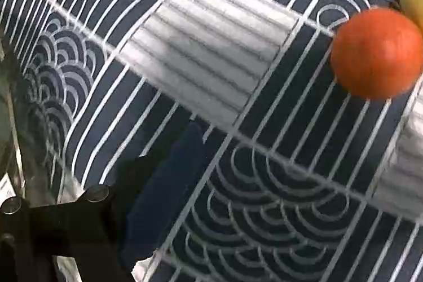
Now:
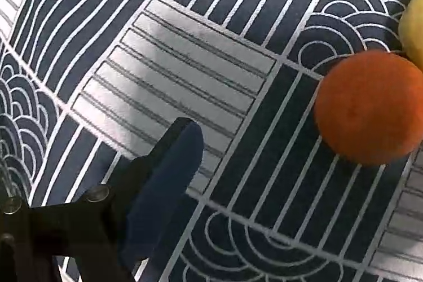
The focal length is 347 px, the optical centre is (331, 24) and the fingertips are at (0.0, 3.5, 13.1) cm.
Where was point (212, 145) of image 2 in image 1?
[242, 86]
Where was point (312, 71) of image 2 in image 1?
[327, 29]
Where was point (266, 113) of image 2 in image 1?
[289, 61]
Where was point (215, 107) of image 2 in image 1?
[246, 55]
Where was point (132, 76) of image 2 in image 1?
[175, 28]
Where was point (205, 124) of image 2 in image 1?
[237, 70]
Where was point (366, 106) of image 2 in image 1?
[372, 52]
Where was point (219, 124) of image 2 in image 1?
[248, 69]
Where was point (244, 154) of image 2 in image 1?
[269, 93]
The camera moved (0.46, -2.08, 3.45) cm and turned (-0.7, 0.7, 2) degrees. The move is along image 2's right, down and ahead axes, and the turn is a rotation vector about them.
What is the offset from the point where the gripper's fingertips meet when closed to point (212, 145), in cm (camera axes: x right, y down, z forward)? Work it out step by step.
Same point in image 1: (242, 86)
Lens distortion: too large to triangulate
Estimated depth ~ 13.6 cm
Right of the camera ~ -5.1 cm
Down from the camera ~ 5.2 cm
Offset = (right, down, depth) - fingertips = (-5.1, 5.2, 13.6) - (0.0, 3.5, 13.1) = (-5.1, 1.7, 0.5) cm
Would closing now pinch that exact spot? no
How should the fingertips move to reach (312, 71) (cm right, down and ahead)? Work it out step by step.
Same point in image 1: (327, 29)
Lens distortion: small
Corrected for the turn = (327, 29) rotated by (0.7, -0.7, -2) degrees = (323, 25)
Disparity in y = 25 - 71 = -46 px
Pixels from centre = 25 - 24 = 1 px
Depth = (focal length * move down - pixels from centre * move ahead) / disparity = (347 * (-2.08) - 1 * 3.45) / (-46) = (-721.76 - 3.45) / (-46) = -725.21 / (-46) = 15.8 cm
Right of the camera = (x - centre x) * depth / focal length = (312 - 331) * 15.8 / 347 = -0.9 cm
Down from the camera = (y - centre y) * depth / focal length = (71 - 24) * 15.8 / 347 = 2.1 cm
Offset = (right, down, depth) - fingertips = (-0.9, 2.1, 15.8) - (0.0, 3.5, 13.1) = (-0.9, -1.4, 2.7) cm
Would closing now pinch that exact spot? no
